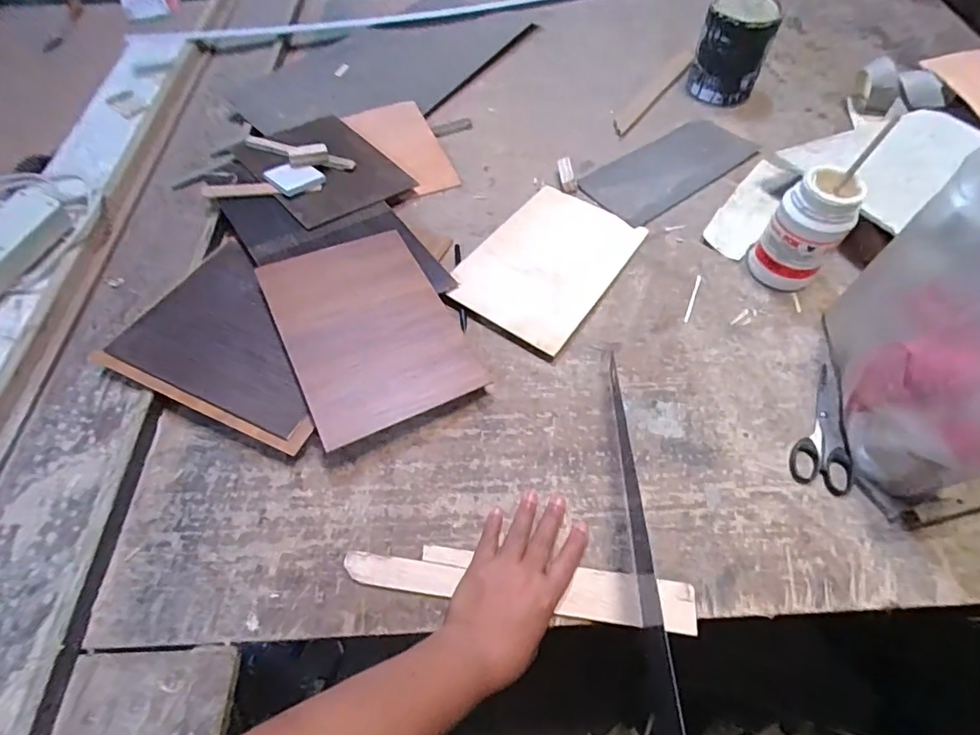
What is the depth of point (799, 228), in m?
0.568
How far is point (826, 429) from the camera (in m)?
0.540
